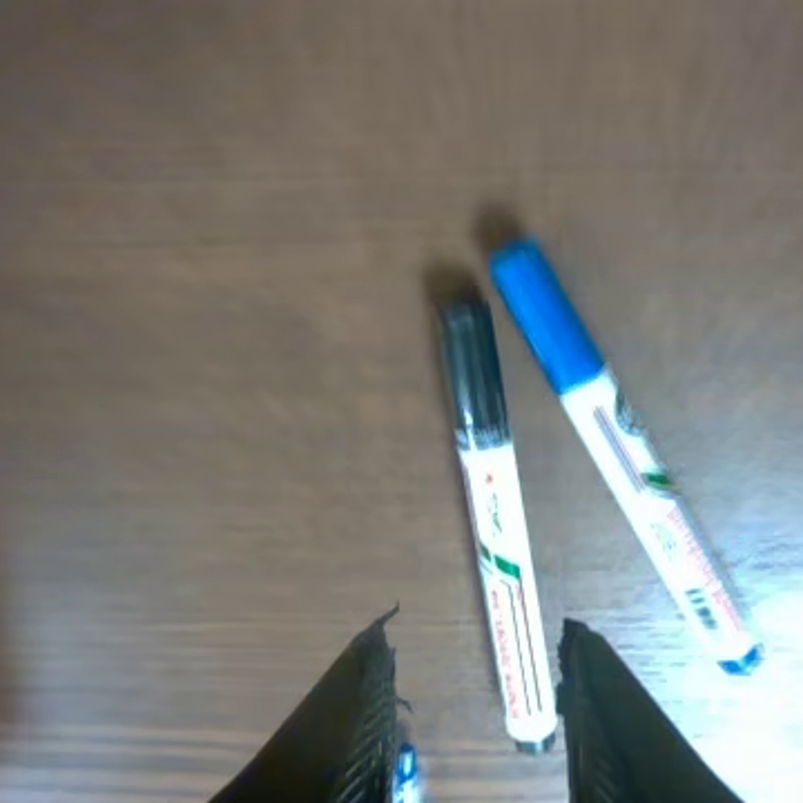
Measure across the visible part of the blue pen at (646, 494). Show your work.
Real size ≈ 14.6 cm
Edges: (507, 247), (747, 672)
Apparent size = √((747 − 507)² + (672 − 247)²) = 488 px
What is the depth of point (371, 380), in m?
0.21
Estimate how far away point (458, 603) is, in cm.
22.9
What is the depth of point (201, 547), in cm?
22.5
